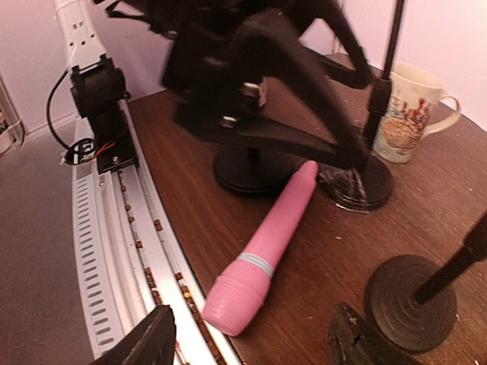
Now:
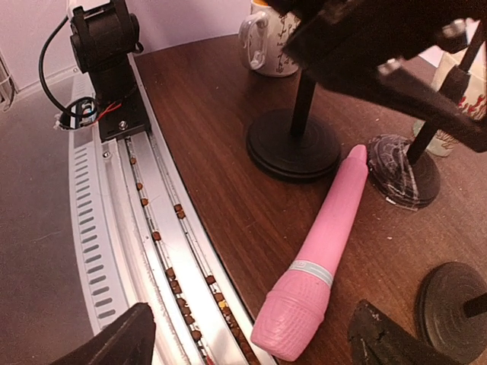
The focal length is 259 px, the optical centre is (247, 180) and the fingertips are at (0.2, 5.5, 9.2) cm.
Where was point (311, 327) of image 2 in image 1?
[250, 306]
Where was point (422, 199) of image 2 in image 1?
[371, 202]
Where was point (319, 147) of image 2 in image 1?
[274, 166]
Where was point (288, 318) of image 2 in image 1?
[231, 296]
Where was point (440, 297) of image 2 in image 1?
[389, 287]
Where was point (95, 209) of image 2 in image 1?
[92, 225]
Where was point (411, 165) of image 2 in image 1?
[359, 173]
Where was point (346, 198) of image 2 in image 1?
[290, 205]
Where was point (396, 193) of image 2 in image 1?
[343, 198]
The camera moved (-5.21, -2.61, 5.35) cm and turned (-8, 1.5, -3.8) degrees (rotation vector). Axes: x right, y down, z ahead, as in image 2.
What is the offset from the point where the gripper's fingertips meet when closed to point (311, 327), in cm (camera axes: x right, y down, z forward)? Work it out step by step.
In image 1: (250, 306)
Lens distortion: too large to triangulate
Depth by eye ≈ 15.1 cm
Right of the camera ≈ 4.3 cm
Down from the camera ≈ 9.9 cm
Offset = (right, down, depth) − fingertips = (4.3, 9.9, 15.1) − (0.2, 5.5, 9.2) = (4.1, 4.4, 5.9) cm
Would closing now pinch that exact spot? no
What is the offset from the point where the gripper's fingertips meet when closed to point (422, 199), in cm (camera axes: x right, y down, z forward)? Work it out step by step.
In image 1: (371, 202)
Lens distortion: too large to triangulate
Depth by eye ≈ 24.1 cm
Right of the camera ≈ 19.5 cm
Down from the camera ≈ 2.1 cm
Offset = (right, down, depth) − fingertips = (19.5, 2.1, 24.1) − (0.2, 5.5, 9.2) = (19.3, -3.4, 14.9) cm
Would closing now pinch that exact spot? no
